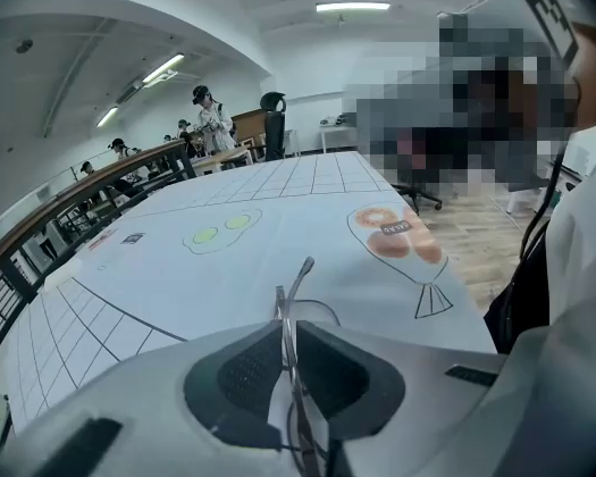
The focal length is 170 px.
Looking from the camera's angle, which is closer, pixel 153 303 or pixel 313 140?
pixel 153 303

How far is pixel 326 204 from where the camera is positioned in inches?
11.64

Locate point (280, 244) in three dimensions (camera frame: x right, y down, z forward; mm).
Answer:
(-22, 8, 224)

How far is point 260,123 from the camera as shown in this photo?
364.4 cm

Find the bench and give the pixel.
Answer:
[263, 232]

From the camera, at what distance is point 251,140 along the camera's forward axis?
3.812 meters

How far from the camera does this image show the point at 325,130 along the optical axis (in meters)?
3.232

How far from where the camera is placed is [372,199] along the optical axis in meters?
0.289

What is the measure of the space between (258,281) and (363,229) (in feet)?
0.491

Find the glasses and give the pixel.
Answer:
(290, 301)

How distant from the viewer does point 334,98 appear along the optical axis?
10.732ft

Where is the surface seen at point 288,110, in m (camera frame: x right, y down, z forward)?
(-0.180, -3.025, 3.500)

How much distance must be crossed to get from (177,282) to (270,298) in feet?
0.435

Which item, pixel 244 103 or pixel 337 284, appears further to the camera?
pixel 244 103

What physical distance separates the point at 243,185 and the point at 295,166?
0.618ft

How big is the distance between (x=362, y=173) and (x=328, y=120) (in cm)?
357.0

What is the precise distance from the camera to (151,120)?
3.116 meters

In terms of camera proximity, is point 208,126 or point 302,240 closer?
point 302,240

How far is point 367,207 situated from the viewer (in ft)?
0.882
